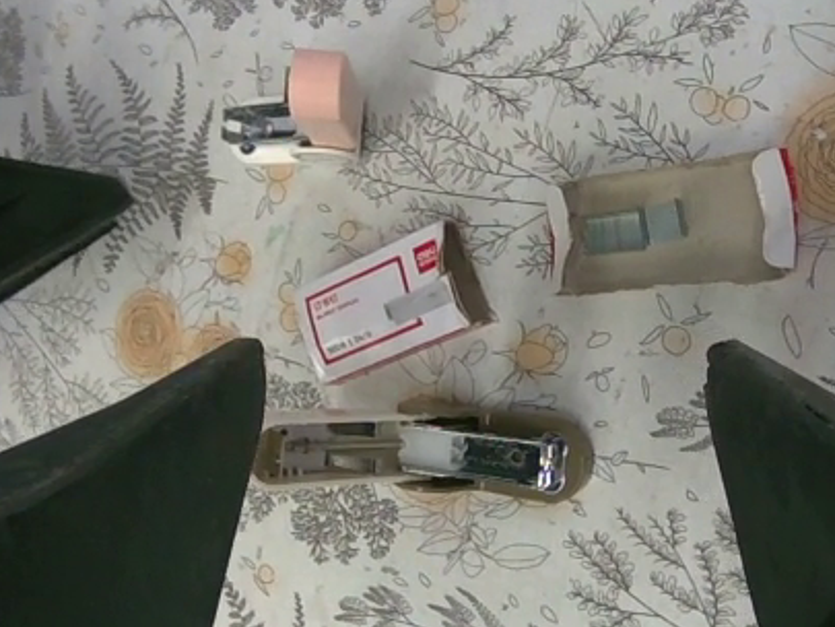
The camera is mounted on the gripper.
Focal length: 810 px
With the gripper as reference, the box at column 409, row 293 sits to the left.
Only counting the approach direction, the box at column 409, row 293 is forward of the fingertip plane by 9 centimetres.
